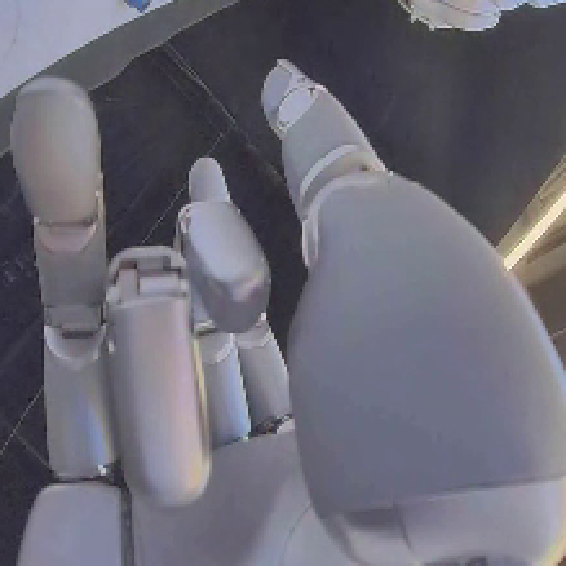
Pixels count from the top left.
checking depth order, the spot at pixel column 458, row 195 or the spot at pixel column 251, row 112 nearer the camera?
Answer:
the spot at pixel column 251, row 112
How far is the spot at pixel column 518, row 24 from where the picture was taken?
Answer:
31.7 inches
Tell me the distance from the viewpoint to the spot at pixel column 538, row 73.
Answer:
34.5 inches
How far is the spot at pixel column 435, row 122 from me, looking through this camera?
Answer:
38.3 inches
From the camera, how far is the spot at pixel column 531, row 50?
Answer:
33.1 inches
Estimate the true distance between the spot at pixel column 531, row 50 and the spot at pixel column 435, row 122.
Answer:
15.9 inches
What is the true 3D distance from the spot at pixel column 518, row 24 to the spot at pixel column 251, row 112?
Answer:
34.4 inches
